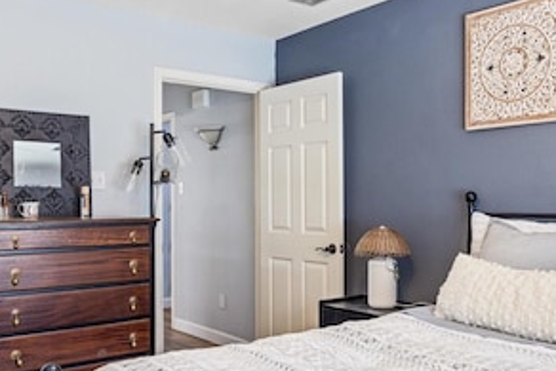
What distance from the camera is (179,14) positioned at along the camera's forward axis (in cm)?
405

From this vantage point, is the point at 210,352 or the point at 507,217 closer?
the point at 210,352

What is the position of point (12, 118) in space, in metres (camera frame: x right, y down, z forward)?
(-1.52, -0.38, 3.54)

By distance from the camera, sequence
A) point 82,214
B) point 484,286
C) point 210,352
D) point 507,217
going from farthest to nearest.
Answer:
point 82,214 → point 507,217 → point 484,286 → point 210,352

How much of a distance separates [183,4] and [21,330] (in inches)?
84.0

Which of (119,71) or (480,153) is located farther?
(119,71)

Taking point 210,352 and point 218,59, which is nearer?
point 210,352

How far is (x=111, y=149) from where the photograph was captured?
3.90 m

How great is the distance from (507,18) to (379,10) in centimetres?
95

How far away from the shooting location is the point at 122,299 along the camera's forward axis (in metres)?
3.33

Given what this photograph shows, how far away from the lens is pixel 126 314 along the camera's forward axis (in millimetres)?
3342

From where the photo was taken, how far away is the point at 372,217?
12.7 ft

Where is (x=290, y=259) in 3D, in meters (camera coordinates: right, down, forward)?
(0.09, 0.53, 4.28)

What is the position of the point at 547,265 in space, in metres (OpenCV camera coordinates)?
(1.05, 0.31, 2.34)

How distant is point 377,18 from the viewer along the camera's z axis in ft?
12.7

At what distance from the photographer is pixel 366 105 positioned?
394 cm

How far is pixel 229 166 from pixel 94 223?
214 centimetres

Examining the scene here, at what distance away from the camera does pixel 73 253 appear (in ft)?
10.4

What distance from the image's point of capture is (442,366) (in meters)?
1.78

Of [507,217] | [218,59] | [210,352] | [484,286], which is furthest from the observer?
[218,59]

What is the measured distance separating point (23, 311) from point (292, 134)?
2.07 m

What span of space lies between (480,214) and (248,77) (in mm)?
2167

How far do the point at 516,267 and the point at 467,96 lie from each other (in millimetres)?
1200
